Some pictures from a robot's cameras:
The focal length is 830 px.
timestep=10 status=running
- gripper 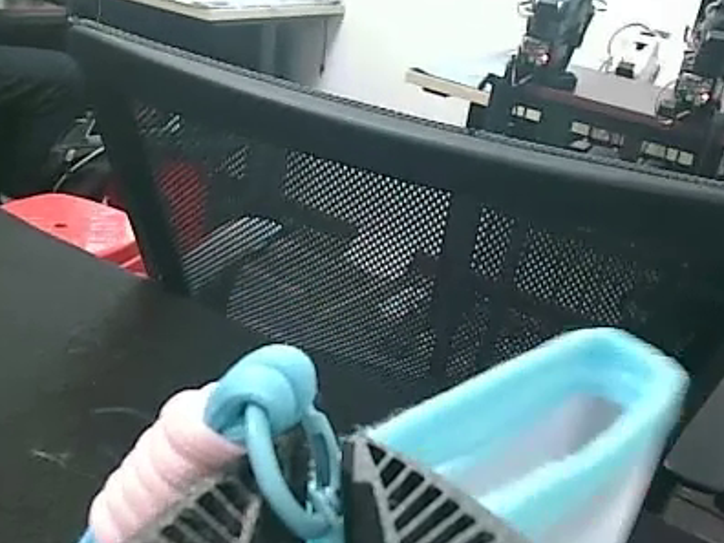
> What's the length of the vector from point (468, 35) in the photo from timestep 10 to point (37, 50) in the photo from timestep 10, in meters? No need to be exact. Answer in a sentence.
The straight-line distance between point (468, 35) in the photo from timestep 10 and point (37, 50) in the photo from timestep 10 is 0.9 metres.
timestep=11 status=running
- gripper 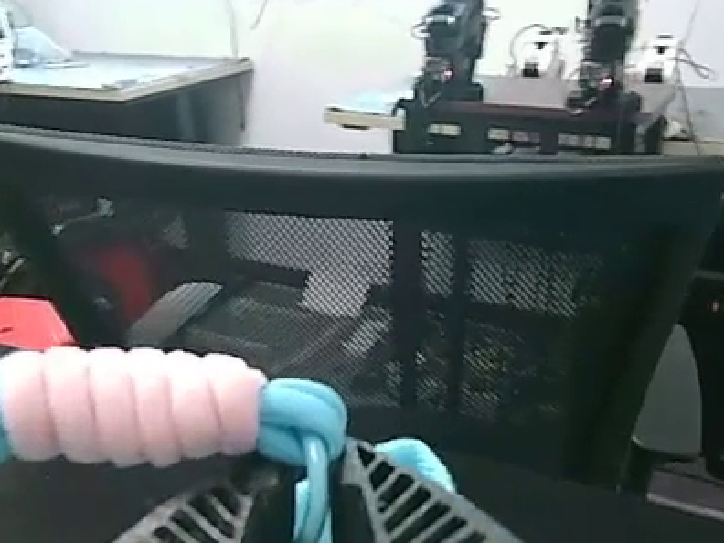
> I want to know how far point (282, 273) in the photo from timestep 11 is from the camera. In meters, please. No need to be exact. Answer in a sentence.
Relative to the camera, point (282, 273) in the photo from timestep 11 sits at a depth of 0.5 metres.
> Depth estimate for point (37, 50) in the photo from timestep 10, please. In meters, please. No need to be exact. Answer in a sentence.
From the lens, point (37, 50) in the photo from timestep 10 is about 1.7 metres away.
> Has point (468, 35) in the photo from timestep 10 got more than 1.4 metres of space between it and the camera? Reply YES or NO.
YES
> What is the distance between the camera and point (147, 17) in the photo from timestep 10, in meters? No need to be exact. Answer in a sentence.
From the lens, point (147, 17) in the photo from timestep 10 is about 2.0 metres away.
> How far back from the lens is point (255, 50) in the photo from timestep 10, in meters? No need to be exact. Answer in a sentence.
The distance between the camera and point (255, 50) in the photo from timestep 10 comes out to 2.1 metres.
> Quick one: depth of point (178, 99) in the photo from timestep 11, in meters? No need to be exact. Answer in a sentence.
Seen from the camera, point (178, 99) in the photo from timestep 11 lies at a depth of 2.1 metres.
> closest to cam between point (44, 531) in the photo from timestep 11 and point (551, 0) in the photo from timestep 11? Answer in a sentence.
Out of point (44, 531) in the photo from timestep 11 and point (551, 0) in the photo from timestep 11, closest to the camera is point (44, 531) in the photo from timestep 11.
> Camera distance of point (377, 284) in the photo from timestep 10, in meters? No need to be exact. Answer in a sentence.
The z-distance from the camera to point (377, 284) in the photo from timestep 10 is 0.6 metres.
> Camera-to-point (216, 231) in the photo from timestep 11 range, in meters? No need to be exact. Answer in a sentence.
Point (216, 231) in the photo from timestep 11 lies at roughly 0.5 metres from the camera.
